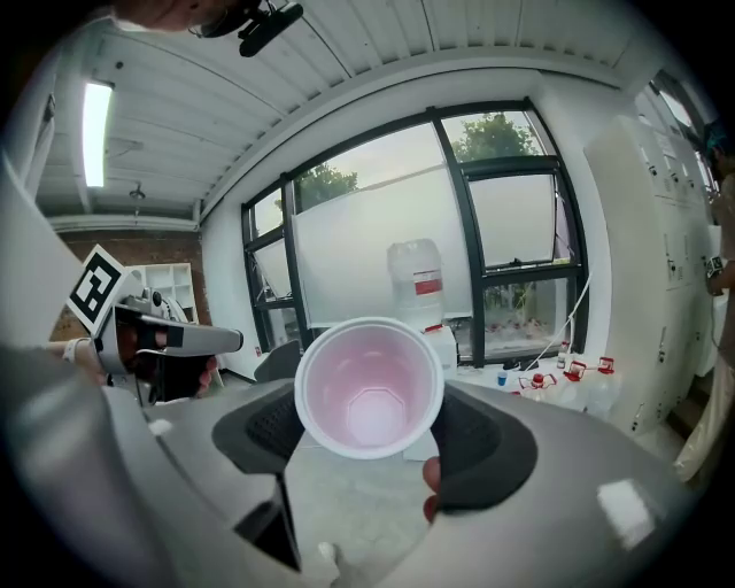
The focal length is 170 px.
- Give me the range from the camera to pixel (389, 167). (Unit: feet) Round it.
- about 4 feet
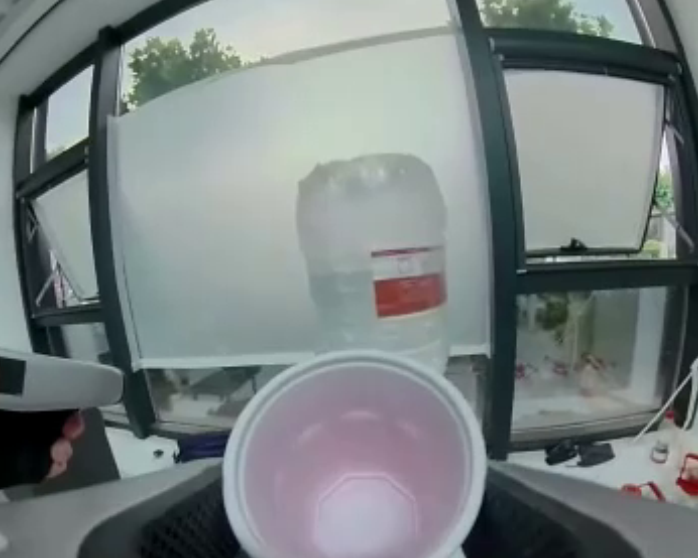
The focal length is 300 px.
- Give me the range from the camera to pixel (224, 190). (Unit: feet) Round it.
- about 4 feet
